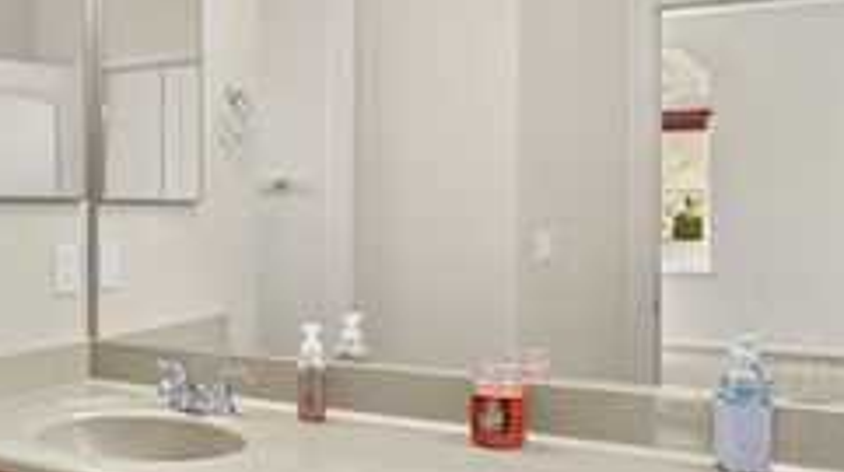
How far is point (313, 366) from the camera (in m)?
1.896
